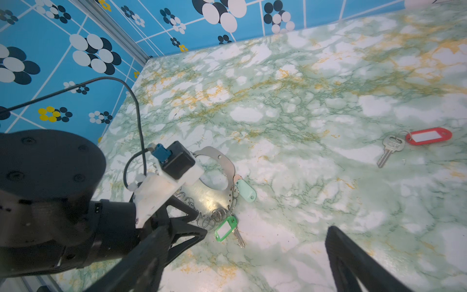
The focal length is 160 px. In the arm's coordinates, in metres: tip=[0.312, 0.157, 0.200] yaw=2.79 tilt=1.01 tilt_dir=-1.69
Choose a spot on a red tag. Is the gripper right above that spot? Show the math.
Red tag: pixel (428, 135)
Going straight down, the gripper lands at: (288, 236)
Gap right in the image ≈ 0.215 m
Gap up in the image ≈ 0.116 m
Image right, in the arm's axes = (cos(yaw), sin(yaw)) = (cos(2.79), sin(2.79)) = (-0.939, 0.344)
Image up, in the arm's axes = (-sin(yaw), cos(yaw)) = (-0.344, -0.939)
Move = gap right × image right + gap up × image up = 0.215 × (-0.939, 0.344) + 0.116 × (-0.344, -0.939) = (-0.242, -0.035) m
New position = tip + move = (0.312, 0.157) + (-0.242, -0.035) = (0.070, 0.122) m
Length of the move = √((-0.242)² + (-0.035)²) = 0.245 m
Lined up (within 0.02 m)? 0.245 ≥ 0.02, so no
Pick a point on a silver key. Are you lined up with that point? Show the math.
Silver key: pixel (390, 149)
Going straight down, the gripper lands at: (288, 236)
Gap right in the image ≈ 0.166 m
Gap up in the image ≈ 0.106 m
Image right, in the arm's axes = (cos(yaw), sin(yaw)) = (cos(2.79), sin(2.79)) = (-0.939, 0.344)
Image up, in the arm's axes = (-sin(yaw), cos(yaw)) = (-0.344, -0.939)
Move = gap right × image right + gap up × image up = 0.166 × (-0.939, 0.344) + 0.106 × (-0.344, -0.939) = (-0.192, -0.042) m
New position = tip + move = (0.312, 0.157) + (-0.192, -0.042) = (0.120, 0.115) m
Length of the move = √((-0.192)² + (-0.042)²) = 0.197 m
Lined up (within 0.02 m)? 0.197 ≥ 0.02, so no
